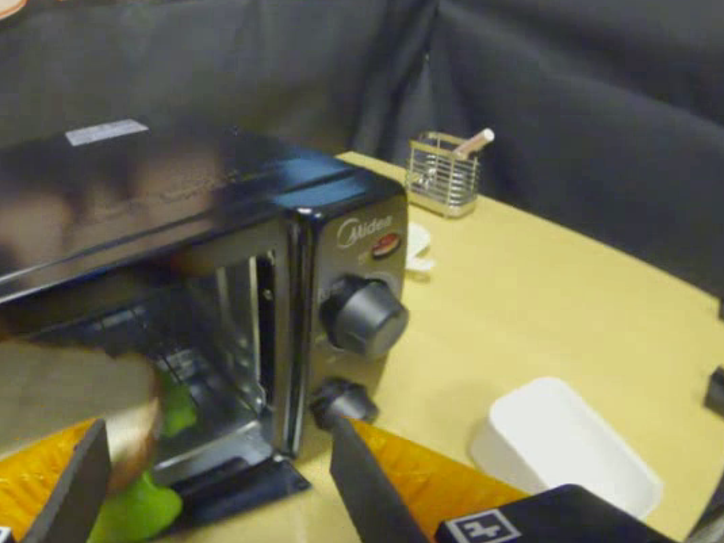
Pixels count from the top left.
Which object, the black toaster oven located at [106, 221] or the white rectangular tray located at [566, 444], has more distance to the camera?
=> the white rectangular tray
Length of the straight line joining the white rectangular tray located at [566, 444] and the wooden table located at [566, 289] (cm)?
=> around 22.4 centimetres
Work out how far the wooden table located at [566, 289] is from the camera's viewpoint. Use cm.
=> around 42.0 centimetres
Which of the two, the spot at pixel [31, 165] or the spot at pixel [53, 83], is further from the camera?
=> the spot at pixel [53, 83]
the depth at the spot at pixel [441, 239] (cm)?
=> around 51.6 centimetres
